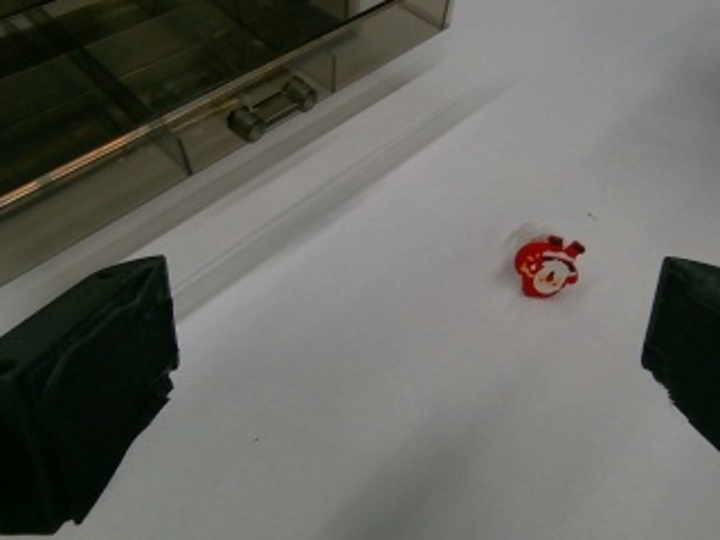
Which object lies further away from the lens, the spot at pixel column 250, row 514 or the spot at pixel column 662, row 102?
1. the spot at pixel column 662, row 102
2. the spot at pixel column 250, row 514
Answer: 1.
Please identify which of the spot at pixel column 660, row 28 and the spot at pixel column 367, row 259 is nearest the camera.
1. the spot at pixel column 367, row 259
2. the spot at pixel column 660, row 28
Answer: 1.
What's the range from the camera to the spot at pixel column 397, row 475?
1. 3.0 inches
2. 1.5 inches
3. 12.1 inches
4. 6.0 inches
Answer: 4.
